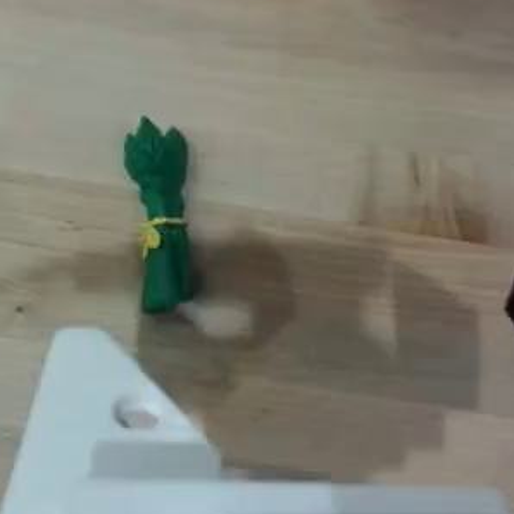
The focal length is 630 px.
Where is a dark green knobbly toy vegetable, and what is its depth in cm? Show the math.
Position in the image: (157, 154)
Opposite edges: (153, 124), (167, 311)
Size in pixels = √((167 − 153)² + (311 − 124)²) = 188 px
Actual size ≈ 9.7 cm
Distance from the camera = focal length × actual size ÷ size in pixels = 630 × 9.7 ÷ 188 = 32.5 cm
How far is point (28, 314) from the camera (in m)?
0.34
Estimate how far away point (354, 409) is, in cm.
34.3
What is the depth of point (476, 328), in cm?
34.7
